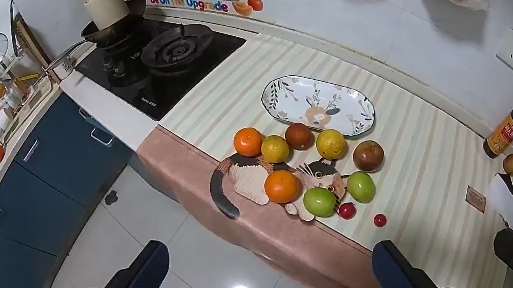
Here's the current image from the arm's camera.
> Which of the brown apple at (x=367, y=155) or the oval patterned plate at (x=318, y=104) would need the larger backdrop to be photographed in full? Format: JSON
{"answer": "the oval patterned plate"}
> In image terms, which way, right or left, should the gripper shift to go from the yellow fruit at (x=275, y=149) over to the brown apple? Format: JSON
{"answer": "right"}
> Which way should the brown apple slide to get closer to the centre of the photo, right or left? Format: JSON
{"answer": "left"}
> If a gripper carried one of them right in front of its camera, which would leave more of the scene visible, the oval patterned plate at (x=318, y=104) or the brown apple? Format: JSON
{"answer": "the brown apple"}
